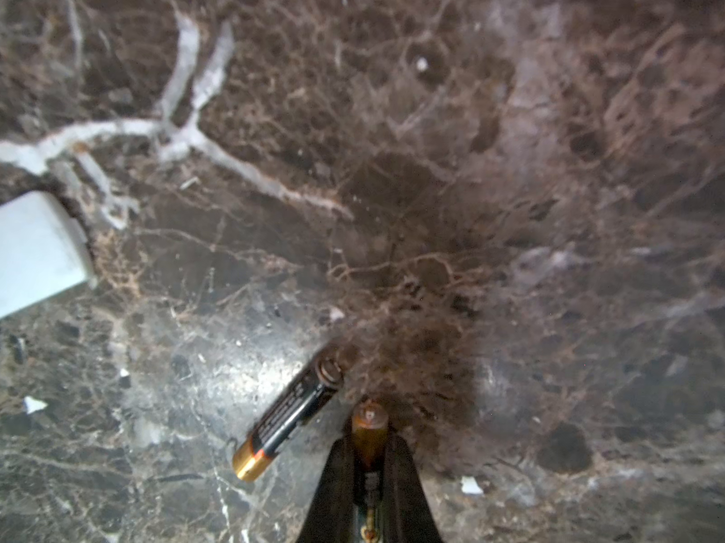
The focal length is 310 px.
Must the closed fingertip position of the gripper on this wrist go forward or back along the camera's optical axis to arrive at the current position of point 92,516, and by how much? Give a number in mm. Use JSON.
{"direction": "forward", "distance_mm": 21}

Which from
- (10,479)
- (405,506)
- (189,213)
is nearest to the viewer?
(405,506)

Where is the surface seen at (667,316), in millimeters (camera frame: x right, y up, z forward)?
(80, -11, 79)

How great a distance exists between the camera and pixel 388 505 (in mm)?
67

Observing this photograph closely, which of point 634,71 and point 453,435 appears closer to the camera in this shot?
point 634,71

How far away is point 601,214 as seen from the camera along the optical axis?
0.075m

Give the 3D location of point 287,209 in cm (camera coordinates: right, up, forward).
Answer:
(-2.0, 1.5, 8.2)

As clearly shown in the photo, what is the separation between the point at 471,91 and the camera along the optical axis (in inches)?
2.84

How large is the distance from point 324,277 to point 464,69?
58mm

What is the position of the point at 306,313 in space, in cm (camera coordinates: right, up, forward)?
(-1.6, -1.2, 8.8)

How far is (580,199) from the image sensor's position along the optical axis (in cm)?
7.5

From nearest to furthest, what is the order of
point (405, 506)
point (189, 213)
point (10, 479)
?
point (405, 506), point (189, 213), point (10, 479)

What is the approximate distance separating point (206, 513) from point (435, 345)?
10.1 centimetres

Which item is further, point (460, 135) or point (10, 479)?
point (10, 479)

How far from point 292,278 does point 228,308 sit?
0.071 ft

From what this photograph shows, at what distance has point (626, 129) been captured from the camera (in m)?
0.071

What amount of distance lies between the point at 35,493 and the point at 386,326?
148mm

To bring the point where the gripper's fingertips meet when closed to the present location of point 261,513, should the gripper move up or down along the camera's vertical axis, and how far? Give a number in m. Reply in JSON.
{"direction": "down", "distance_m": 0.027}

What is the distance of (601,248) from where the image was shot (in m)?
0.077

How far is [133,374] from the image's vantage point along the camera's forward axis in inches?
3.85

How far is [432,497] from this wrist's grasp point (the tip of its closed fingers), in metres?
0.028

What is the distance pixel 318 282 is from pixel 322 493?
0.156ft

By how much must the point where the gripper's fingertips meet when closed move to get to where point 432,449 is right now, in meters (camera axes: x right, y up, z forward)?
(0.022, 0.001, 0.001)

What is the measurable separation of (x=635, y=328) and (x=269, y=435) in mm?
104

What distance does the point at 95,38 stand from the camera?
78mm

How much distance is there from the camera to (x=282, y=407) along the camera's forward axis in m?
0.087

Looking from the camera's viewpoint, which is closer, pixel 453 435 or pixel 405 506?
pixel 405 506
